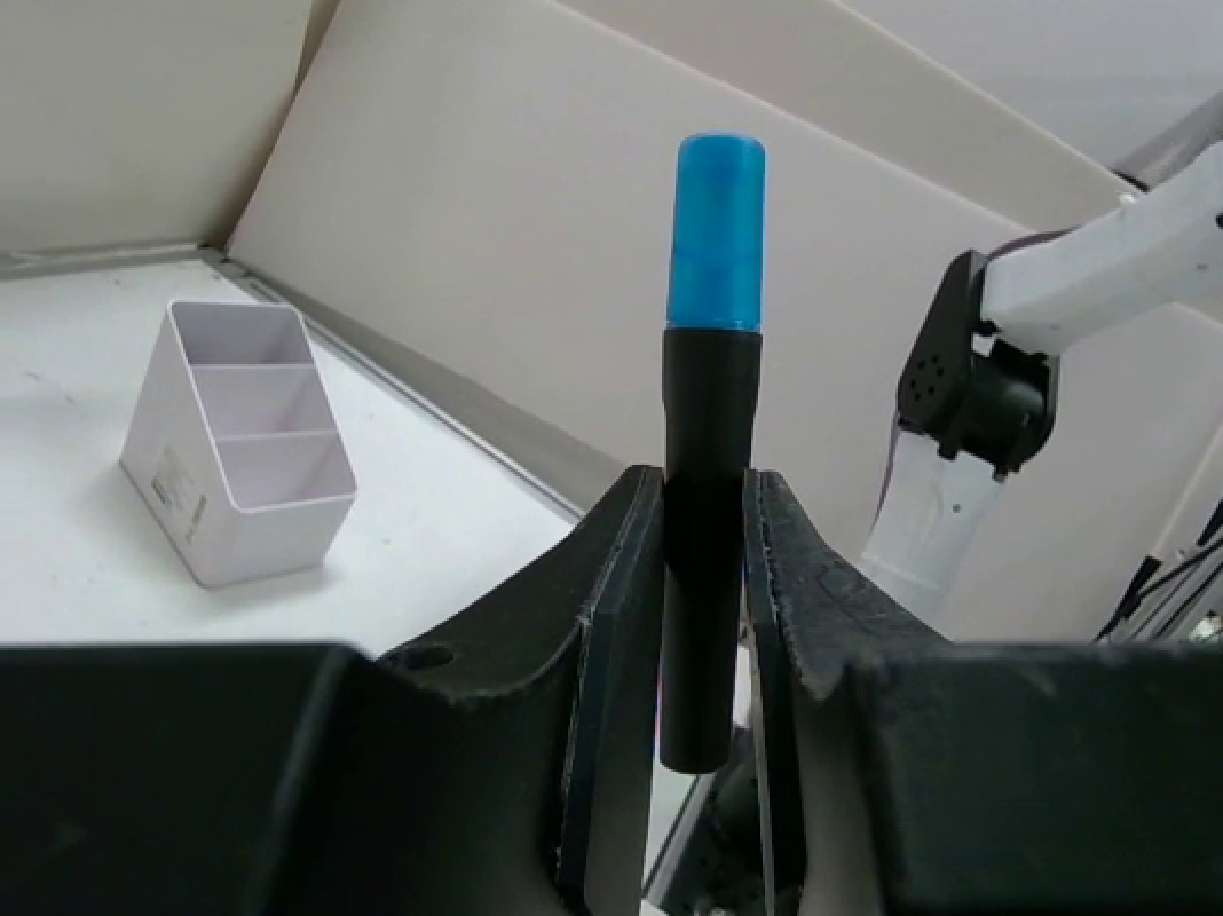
the blue-grey pen grasp width (inches) = 0.5
the blue-grey pen longest visible dimension (inches) = 4.0
camera range to the blue-grey pen (inches) = 5.7
